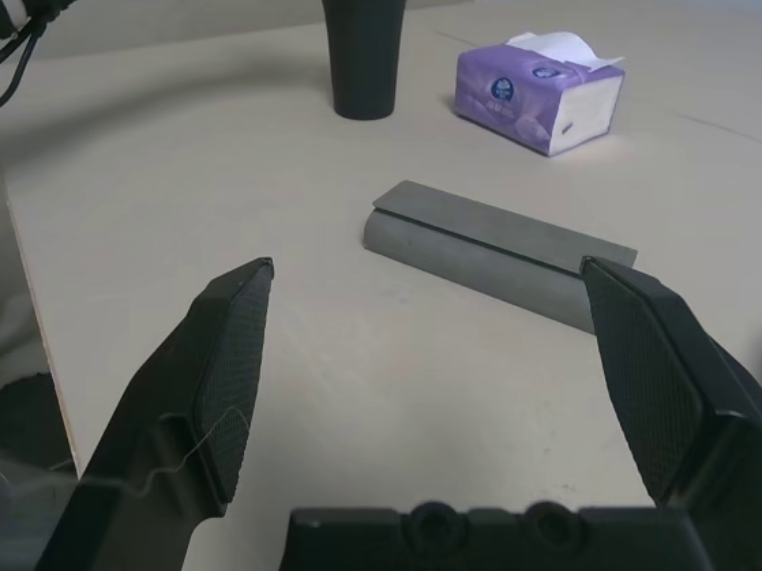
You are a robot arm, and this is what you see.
### From this vantage point, how far off is the black cup near column 366, row 8? I need it in mm. Digits only.
461

### Hey, how wide's the soft tissue wad near column 541, row 90? I need it in mm. Digits only.
151

### From the camera, how far is the soft tissue wad near column 541, row 90? I need it in mm. Digits only.
454

